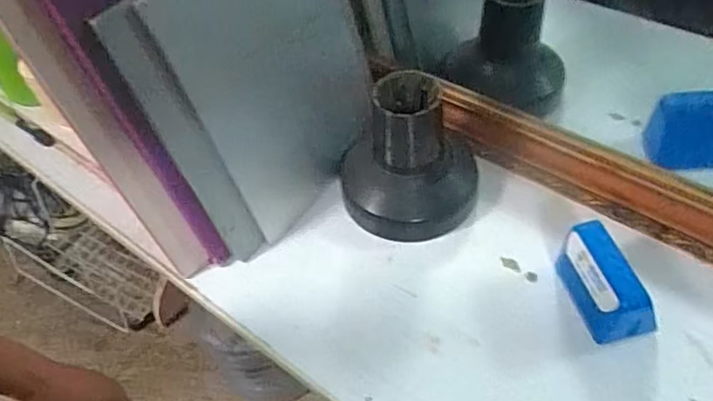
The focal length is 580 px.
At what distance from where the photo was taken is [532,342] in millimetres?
544

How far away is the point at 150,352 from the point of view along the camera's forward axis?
1.369m

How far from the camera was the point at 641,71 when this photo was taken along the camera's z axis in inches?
30.44

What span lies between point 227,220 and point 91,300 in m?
1.000

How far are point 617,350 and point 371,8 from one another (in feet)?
2.580

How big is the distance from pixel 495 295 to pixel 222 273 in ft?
0.929

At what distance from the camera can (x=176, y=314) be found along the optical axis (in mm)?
1381

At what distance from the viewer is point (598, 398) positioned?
19.89 inches

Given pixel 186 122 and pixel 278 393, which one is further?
pixel 278 393

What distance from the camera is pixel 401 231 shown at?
619mm

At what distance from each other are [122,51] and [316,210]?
27.0cm

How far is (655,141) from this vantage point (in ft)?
2.233

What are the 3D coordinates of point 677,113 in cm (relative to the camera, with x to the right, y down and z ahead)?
(36.0, -9.7, 64.8)

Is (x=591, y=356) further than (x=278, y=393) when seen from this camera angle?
No

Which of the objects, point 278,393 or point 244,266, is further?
point 278,393

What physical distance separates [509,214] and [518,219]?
0.45 inches

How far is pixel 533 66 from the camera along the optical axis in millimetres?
706

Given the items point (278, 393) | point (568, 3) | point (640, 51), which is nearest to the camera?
point (640, 51)

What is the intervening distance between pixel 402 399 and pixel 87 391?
11.00 inches

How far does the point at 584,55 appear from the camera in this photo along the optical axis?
32.07 inches

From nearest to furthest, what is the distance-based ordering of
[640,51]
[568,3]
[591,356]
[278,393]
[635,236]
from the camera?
1. [591,356]
2. [635,236]
3. [640,51]
4. [568,3]
5. [278,393]

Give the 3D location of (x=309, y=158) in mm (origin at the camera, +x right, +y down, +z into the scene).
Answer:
(-53, -48, 662)

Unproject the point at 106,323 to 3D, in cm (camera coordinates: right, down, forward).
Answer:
(-59.5, 29.4, 138.0)
